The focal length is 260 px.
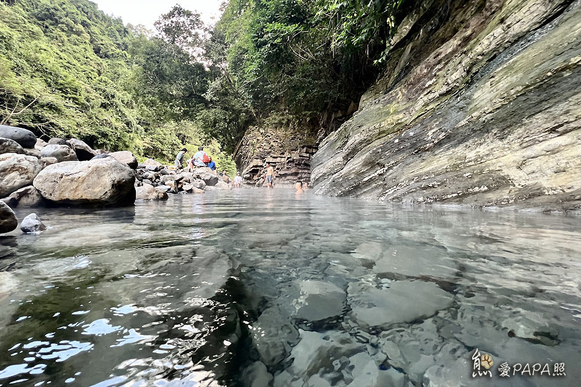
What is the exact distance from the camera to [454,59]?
4.55m

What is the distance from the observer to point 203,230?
7.27ft

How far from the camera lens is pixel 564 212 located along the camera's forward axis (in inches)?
110

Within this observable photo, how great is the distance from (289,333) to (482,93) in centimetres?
456

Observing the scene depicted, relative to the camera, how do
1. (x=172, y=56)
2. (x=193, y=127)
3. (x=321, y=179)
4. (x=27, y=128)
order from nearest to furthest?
(x=321, y=179) < (x=27, y=128) < (x=172, y=56) < (x=193, y=127)

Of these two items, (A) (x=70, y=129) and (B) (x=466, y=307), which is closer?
(B) (x=466, y=307)

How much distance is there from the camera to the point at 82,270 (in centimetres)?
121

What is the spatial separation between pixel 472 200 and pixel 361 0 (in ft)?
14.7

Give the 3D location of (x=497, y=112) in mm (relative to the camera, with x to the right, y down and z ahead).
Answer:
(2860, -1124, 3539)

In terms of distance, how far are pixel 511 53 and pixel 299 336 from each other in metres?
4.84

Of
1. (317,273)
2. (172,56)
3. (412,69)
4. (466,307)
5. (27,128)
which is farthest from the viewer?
(172,56)

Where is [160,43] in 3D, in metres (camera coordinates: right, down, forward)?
(-9.57, -11.09, 18.92)

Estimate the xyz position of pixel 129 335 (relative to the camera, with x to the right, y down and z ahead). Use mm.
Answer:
(-464, 408, 739)

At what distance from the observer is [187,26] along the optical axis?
1969cm

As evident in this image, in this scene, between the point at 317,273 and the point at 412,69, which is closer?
the point at 317,273

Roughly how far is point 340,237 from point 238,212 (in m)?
1.93

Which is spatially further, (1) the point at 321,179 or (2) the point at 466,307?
(1) the point at 321,179

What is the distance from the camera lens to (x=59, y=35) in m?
23.2

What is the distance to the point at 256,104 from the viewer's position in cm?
1467

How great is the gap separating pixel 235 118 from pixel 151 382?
17963 millimetres

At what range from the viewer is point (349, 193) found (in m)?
6.19

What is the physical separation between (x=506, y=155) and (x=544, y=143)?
14.8 inches

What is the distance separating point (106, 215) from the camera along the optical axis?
301 centimetres
